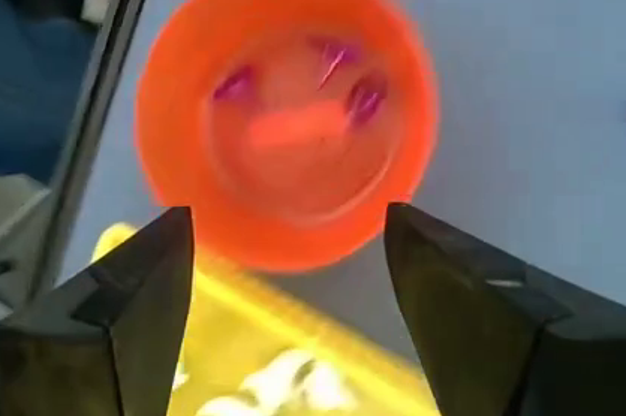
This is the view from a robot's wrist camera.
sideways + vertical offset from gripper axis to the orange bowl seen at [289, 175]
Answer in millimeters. Right by 11 mm and down by 34 mm
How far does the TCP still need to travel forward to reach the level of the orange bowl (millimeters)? Approximately 111 mm
